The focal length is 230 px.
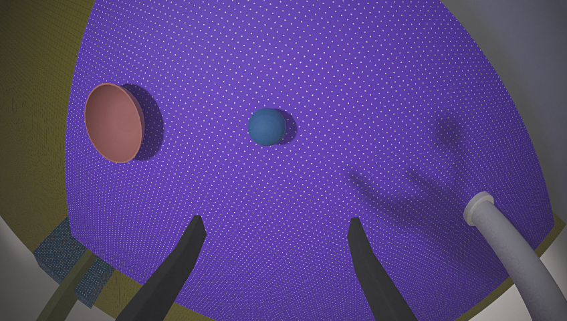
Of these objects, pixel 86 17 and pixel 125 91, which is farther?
pixel 86 17

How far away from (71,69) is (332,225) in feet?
5.541

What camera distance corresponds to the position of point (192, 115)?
356 millimetres

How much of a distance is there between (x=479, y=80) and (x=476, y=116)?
70 millimetres

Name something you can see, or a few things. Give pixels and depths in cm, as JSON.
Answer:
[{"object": "bowl", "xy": [114, 122], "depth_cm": 36.0}, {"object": "ball", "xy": [267, 126], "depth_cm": 30.3}]

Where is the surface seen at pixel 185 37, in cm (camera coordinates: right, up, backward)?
(-15.2, 19.1, -30.1)

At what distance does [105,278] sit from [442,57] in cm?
230.7

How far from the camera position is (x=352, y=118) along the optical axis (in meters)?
0.347

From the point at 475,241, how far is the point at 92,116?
0.962 m

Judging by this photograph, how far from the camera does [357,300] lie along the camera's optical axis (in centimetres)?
56.6

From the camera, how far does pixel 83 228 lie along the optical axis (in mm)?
516

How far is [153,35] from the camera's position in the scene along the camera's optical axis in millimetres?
298

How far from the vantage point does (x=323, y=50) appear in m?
0.305

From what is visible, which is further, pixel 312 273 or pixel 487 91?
pixel 312 273

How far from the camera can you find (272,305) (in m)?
0.585

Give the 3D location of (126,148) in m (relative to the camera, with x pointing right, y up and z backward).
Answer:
(-0.294, 0.023, -0.364)

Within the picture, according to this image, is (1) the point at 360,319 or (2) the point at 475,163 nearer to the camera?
(2) the point at 475,163

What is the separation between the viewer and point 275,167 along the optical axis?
390 mm
